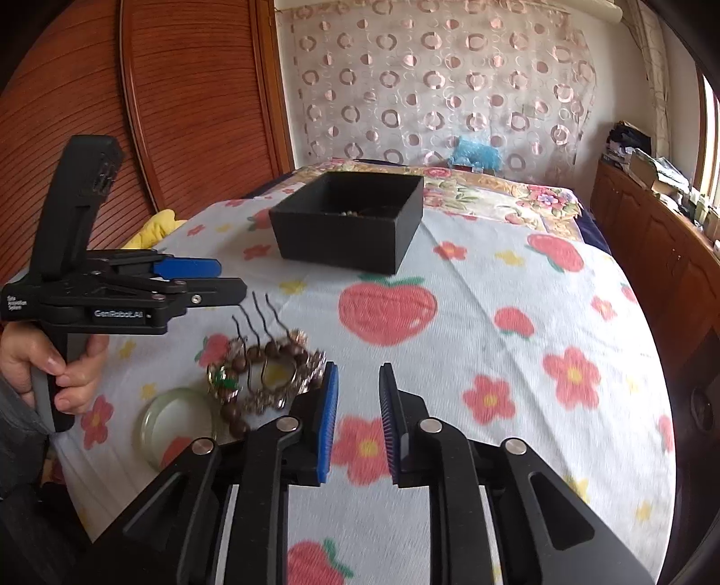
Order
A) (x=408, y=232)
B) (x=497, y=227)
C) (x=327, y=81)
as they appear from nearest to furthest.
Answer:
1. (x=408, y=232)
2. (x=497, y=227)
3. (x=327, y=81)

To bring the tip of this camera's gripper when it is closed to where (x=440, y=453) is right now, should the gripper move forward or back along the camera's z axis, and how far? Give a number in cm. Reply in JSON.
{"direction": "back", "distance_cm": 6.4}

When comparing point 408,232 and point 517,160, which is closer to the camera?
point 408,232

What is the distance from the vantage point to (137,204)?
0.677m

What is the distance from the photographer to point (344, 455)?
139mm

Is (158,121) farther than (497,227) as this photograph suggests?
Yes

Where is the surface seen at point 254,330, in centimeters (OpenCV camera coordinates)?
(-8.5, 2.2, 21.4)

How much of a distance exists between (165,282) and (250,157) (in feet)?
4.126

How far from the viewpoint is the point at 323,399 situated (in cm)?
9.1

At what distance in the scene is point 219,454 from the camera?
0.205 ft

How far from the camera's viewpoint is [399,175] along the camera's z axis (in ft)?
0.976

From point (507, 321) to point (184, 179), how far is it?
1095 mm

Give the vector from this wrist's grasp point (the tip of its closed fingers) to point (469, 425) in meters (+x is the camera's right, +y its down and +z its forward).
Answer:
(0.064, 0.035, 0.015)

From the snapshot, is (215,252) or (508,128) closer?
(215,252)

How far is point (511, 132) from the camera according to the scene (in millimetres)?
1457

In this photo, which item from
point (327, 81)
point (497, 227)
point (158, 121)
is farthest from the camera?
point (327, 81)

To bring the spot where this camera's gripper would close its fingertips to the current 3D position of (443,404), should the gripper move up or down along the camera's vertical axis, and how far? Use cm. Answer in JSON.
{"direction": "down", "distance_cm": 2.5}

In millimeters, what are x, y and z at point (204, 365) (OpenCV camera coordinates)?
(-121, 49, 191)

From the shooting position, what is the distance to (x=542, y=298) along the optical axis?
0.698 feet

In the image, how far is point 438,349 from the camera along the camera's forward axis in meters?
0.187

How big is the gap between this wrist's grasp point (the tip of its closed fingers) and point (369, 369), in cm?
5.2

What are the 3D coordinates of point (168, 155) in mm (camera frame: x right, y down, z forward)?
(-675, -521, 704)

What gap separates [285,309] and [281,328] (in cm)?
2.1

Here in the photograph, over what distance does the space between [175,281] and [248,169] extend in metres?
1.233

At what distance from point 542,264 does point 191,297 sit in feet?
1.032

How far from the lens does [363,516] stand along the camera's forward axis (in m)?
0.112

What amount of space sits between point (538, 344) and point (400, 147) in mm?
2084
